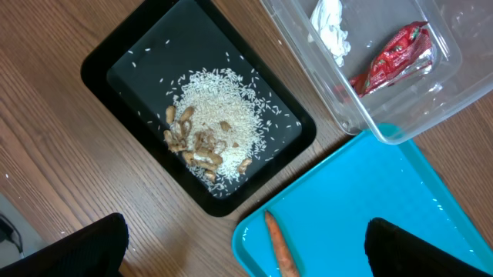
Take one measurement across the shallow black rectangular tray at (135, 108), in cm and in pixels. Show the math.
Physical span ≈ 27.6 cm
Opposite edges: (125, 19), (272, 176)
Apparent span = √((272 − 125)² + (176 − 19)²) = 215 px
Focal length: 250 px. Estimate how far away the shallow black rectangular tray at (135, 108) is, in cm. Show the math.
Distance from the camera = focal length × physical span / apparent span = 250 × 27.6 / 215 = 32.1 cm
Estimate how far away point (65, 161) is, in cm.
36.5
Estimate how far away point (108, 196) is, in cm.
37.3
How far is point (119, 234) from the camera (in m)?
0.090
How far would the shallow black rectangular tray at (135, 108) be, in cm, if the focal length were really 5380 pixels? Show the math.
Distance from the camera = focal length × physical span / apparent span = 5380 × 27.6 / 215 = 690.6 cm
